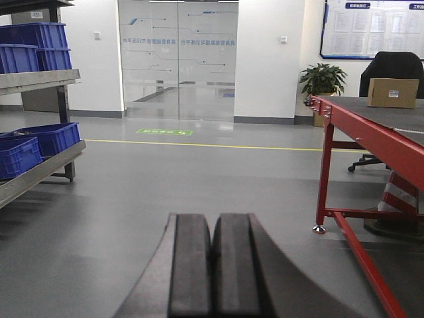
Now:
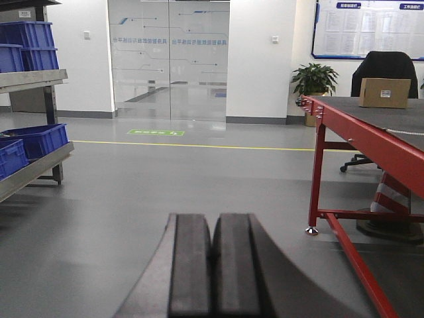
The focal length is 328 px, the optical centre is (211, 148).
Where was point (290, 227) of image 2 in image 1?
[298, 226]
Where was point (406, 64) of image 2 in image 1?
[415, 64]
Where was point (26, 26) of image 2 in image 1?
[40, 27]
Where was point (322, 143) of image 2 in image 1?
[330, 142]
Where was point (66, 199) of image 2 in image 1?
[78, 196]
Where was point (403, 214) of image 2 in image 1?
[411, 213]
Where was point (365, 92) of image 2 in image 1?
[373, 92]
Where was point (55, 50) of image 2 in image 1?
[68, 50]
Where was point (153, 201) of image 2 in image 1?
[162, 199]
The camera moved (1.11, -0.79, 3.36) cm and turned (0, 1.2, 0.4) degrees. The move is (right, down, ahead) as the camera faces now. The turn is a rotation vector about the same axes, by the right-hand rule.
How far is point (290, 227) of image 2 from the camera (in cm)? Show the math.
Match in image 1: (298, 226)
Lens distortion: small
Corrected for the turn = (298, 226) rotated by (0, -1.2, -0.4) degrees = (291, 225)
Parallax in y = 225 - 227 = -2 px, too small to triangulate
Depth by eye ≈ 198.4 cm
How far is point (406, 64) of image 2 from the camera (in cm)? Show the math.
Match in image 1: (415, 64)
Lens distortion: small
Corrected for the turn = (415, 64) rotated by (0, -1.2, -0.4) degrees = (405, 64)
Parallax in x = 405 - 406 = -1 px, too small to triangulate
Depth by eye ≈ 303.3 cm
